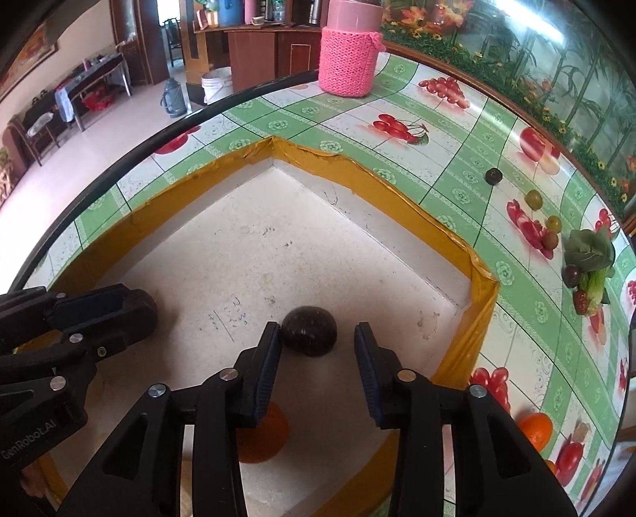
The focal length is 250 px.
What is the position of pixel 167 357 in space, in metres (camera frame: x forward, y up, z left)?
(0.113, -0.052, 0.084)

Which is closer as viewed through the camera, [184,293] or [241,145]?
[184,293]

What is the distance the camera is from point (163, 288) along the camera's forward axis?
131 millimetres

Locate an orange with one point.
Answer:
[535, 432]

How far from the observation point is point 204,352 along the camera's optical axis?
0.387 feet

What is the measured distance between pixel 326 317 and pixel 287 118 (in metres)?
0.22

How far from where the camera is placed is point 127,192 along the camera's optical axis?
169mm

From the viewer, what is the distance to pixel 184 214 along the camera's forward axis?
0.15 meters

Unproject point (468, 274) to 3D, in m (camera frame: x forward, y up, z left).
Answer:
(0.115, -0.005, -0.083)

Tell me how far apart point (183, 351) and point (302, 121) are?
239 millimetres

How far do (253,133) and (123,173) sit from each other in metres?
0.14

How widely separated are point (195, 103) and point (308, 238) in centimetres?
231.4

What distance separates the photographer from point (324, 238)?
15.7 cm

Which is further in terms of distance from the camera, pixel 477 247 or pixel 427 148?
pixel 427 148

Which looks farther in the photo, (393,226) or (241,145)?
(241,145)

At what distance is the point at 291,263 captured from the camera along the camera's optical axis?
0.483 feet

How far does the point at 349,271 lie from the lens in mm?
147

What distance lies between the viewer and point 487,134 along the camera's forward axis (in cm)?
27.0
